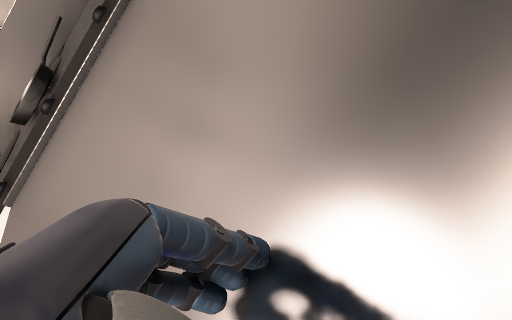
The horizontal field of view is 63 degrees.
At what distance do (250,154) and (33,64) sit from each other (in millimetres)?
2557

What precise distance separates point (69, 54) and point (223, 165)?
5.832 feet

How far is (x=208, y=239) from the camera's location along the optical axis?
143mm

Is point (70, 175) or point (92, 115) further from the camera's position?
point (92, 115)

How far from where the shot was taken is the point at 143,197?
334mm

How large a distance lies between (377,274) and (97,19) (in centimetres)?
164.1

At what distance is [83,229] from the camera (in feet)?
0.299

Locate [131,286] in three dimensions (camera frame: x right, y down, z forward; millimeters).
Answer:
(-28, 28, 93)

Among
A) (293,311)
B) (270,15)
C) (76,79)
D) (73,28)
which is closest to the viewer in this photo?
(293,311)

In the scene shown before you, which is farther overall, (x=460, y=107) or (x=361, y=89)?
(x=361, y=89)

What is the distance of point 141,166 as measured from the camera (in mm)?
369

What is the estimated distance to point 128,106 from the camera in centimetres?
49.9

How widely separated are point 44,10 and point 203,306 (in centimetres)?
255.1

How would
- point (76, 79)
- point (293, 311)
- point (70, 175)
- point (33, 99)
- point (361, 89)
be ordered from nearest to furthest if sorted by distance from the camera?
1. point (293, 311)
2. point (361, 89)
3. point (70, 175)
4. point (76, 79)
5. point (33, 99)

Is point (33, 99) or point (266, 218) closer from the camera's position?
point (266, 218)

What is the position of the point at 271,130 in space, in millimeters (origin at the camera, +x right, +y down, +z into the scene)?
(8, -16, 226)

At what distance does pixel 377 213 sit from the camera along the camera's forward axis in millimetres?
148

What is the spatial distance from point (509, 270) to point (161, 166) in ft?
0.869

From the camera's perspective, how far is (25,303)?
0.212 feet

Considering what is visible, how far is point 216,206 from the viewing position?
23.8 cm

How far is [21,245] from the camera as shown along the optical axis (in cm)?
8.4

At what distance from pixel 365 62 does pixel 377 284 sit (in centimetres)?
9.9

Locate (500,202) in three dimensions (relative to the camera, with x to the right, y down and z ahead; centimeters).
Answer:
(6.8, 1.2, 11.7)
